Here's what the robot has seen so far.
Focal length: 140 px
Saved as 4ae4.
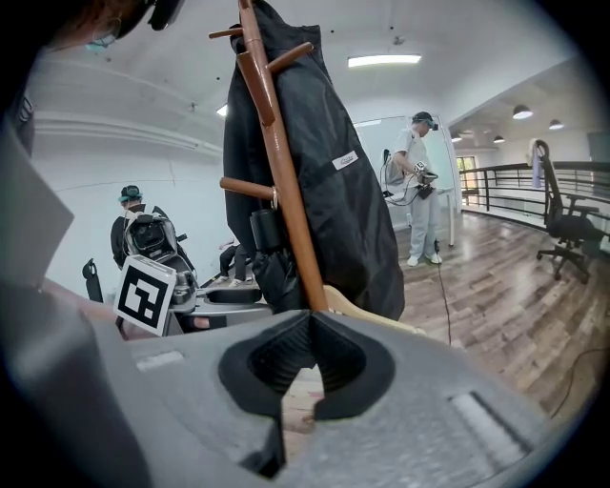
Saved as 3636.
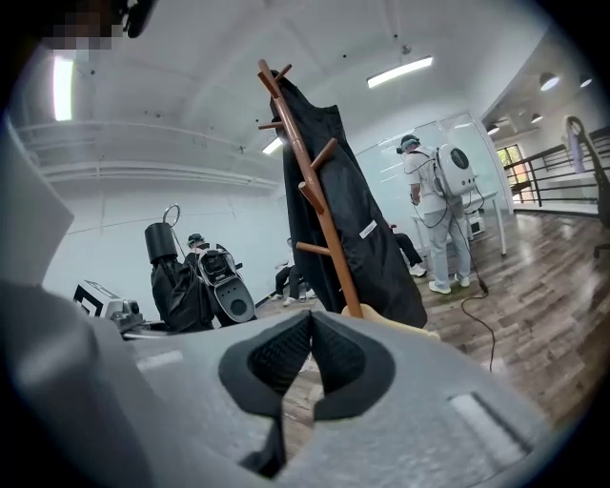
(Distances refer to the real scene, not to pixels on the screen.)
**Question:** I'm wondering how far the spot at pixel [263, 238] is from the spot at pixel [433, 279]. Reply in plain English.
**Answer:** 355.9 centimeters

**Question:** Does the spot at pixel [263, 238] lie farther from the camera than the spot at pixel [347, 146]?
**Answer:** Yep.

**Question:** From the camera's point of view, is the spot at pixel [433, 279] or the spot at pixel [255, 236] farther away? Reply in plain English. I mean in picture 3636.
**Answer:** The spot at pixel [255, 236] is more distant.

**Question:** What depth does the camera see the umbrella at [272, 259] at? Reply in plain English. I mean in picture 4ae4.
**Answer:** Close to 19.4 centimeters.

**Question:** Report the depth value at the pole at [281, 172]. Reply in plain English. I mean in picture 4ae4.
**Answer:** The camera is 17.7 centimeters from the pole at [281, 172].

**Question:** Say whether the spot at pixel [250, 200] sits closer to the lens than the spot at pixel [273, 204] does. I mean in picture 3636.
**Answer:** Yep.

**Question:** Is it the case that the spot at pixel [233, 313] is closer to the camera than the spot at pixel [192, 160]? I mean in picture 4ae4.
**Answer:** Yep.

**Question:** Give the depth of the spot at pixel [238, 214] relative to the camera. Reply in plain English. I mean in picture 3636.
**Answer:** Approximately 326.2 centimeters.

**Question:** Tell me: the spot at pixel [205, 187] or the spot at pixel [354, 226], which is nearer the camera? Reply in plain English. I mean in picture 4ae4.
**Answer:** The spot at pixel [354, 226] sits closer.

